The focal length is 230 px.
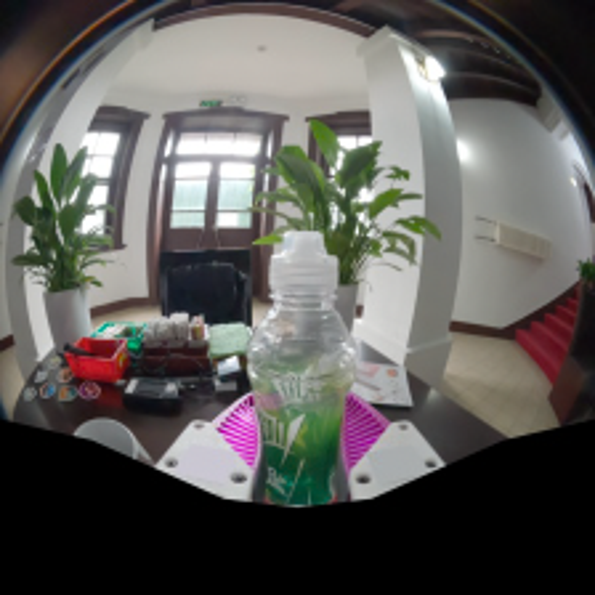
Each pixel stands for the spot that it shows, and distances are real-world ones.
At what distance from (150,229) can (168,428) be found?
3.349m

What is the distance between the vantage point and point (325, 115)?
8.785 feet

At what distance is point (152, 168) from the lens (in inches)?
95.80

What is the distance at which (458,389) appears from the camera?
55.60 inches

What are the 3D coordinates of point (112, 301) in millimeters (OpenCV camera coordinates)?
(-2679, 76, 2522)

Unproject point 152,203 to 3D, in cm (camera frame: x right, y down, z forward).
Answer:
(-209.0, -132.9, 262.7)

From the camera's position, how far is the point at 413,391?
0.371m

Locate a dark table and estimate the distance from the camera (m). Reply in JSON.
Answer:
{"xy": [195, 415], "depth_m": 0.287}

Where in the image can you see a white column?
(410,213)

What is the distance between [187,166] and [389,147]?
3071mm

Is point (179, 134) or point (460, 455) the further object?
point (179, 134)

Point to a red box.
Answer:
[96, 357]

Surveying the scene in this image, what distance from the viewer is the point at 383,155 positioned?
1153 millimetres

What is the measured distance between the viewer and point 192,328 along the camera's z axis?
43.5cm

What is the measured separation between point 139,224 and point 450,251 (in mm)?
3555

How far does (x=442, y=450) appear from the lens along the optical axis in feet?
0.714

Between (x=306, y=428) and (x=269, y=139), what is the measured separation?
12.240 ft

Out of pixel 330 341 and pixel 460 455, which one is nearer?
pixel 330 341

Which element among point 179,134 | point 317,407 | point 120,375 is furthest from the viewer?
point 179,134

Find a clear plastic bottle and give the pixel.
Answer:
[301, 359]

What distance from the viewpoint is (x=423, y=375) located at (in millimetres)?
1207
